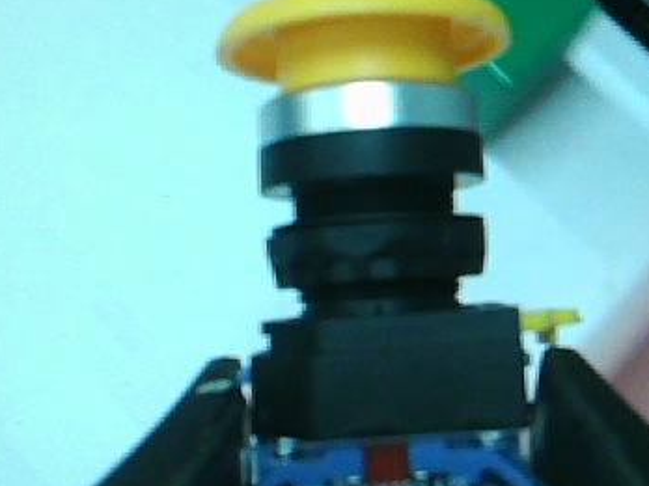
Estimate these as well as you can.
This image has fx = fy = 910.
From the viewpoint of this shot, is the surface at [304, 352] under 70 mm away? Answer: No.
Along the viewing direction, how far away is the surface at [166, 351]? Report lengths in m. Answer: 0.29 m.
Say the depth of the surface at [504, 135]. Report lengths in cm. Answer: 32 cm.
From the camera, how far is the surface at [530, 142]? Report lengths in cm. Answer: 32 cm.
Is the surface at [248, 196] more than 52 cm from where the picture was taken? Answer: No.
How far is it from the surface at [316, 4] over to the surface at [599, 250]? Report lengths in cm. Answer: 24 cm.
